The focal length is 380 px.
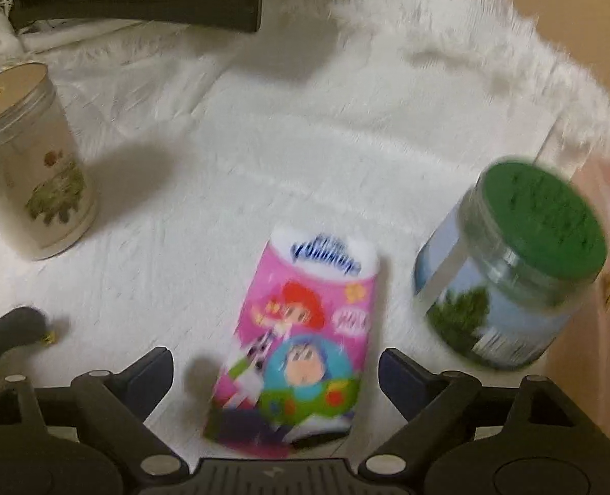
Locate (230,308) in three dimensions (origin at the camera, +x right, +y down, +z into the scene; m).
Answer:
(-0.037, 0.030, 0.186)

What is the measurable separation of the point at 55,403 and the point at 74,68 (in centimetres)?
35.9

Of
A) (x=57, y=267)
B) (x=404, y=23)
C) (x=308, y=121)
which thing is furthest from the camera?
(x=308, y=121)

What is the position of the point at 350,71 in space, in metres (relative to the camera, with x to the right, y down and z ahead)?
(0.035, -0.130, 0.260)

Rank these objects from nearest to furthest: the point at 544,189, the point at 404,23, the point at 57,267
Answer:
the point at 544,189, the point at 57,267, the point at 404,23

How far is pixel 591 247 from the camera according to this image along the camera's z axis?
0.397ft

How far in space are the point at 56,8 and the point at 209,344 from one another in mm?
366

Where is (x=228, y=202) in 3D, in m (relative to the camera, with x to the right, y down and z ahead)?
(-0.047, -0.028, 0.230)

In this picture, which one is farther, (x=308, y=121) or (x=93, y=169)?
(x=308, y=121)

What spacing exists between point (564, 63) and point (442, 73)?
0.100 meters

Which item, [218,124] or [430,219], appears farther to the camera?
[218,124]

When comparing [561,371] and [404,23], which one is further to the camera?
[404,23]

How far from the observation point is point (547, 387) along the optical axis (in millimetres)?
78

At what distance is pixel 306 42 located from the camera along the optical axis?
0.262 meters

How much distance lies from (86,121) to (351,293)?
0.244 meters

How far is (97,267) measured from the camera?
0.194 metres

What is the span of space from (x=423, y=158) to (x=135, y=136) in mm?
219

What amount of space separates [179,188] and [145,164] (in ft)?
0.128

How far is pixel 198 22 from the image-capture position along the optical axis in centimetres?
21.9

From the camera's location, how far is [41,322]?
0.154m

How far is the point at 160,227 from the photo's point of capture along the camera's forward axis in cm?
21.5

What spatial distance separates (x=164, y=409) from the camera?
15.0cm

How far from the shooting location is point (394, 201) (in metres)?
0.239
